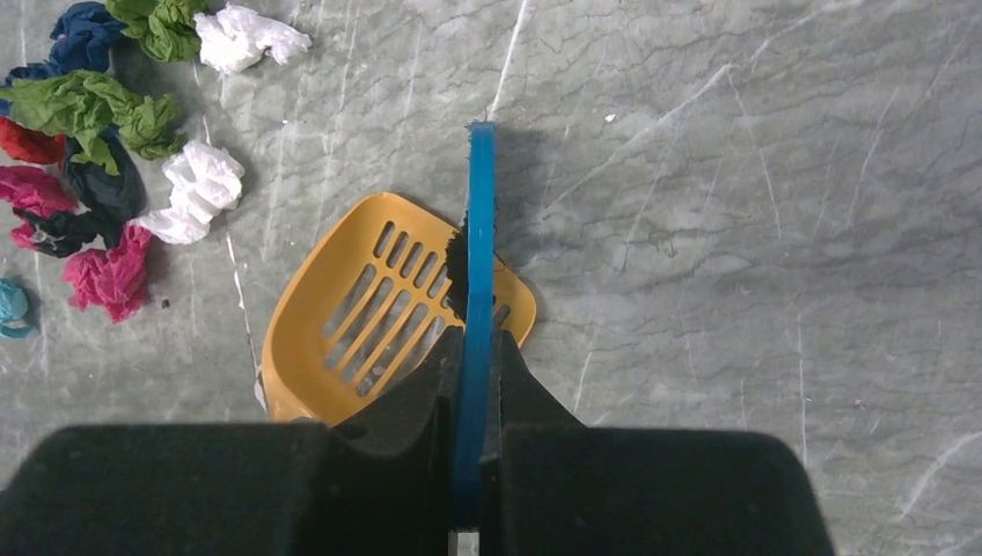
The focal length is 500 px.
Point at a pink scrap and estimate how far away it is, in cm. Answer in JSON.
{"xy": [103, 272], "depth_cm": 28.0}
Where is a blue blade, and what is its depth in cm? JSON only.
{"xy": [471, 394], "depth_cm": 9.5}
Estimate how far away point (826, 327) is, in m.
0.198
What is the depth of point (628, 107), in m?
0.201
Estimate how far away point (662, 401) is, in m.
0.226
